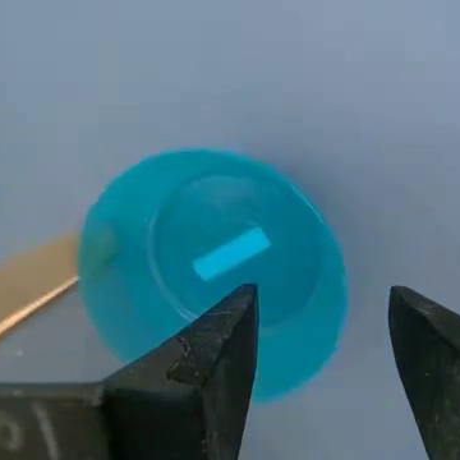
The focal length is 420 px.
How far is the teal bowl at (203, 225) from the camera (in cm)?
20.6
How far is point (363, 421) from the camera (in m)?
0.233
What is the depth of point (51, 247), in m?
0.188
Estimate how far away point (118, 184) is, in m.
0.197
